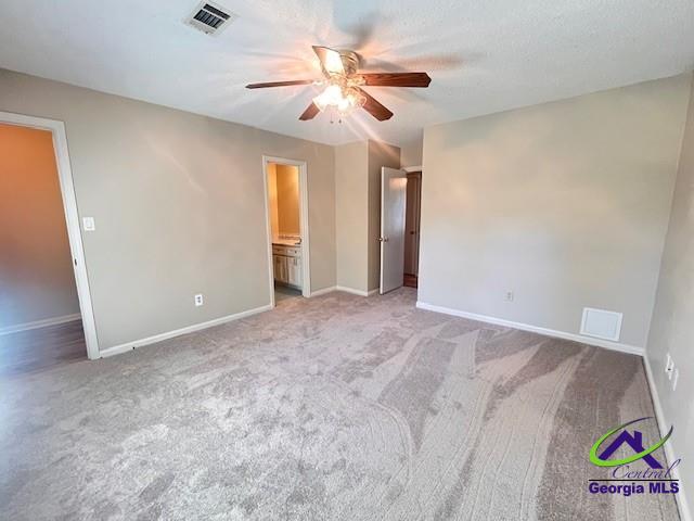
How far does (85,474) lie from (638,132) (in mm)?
4548

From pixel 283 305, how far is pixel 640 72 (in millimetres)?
4281

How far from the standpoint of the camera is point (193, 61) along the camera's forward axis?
6.77ft

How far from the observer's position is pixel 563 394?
2.15m

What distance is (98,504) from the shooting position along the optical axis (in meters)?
1.37

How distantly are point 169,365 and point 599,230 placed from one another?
163 inches

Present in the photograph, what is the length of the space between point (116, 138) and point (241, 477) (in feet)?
9.67

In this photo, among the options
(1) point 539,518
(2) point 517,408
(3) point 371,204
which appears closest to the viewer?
(1) point 539,518

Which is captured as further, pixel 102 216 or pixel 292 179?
pixel 292 179

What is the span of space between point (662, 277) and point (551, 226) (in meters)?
0.91

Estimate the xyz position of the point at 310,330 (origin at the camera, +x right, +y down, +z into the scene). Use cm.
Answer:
(-41, 80, 332)

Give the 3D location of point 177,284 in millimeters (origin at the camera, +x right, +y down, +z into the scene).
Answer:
(-1850, 266, 3176)

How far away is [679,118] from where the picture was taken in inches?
91.8

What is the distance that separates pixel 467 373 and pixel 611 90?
2.76 m

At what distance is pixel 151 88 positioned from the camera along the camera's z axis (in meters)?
2.50

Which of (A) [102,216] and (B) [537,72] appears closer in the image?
(B) [537,72]

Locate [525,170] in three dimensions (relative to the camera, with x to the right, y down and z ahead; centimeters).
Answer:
(187, -94, 306)

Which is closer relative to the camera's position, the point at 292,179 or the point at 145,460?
the point at 145,460

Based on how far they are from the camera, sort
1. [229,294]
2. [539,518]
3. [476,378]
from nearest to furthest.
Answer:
[539,518] → [476,378] → [229,294]

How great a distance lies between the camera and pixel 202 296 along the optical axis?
3391mm

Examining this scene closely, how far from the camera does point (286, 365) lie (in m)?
2.59

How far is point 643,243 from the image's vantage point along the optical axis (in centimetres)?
255

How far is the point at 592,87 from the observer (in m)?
2.51
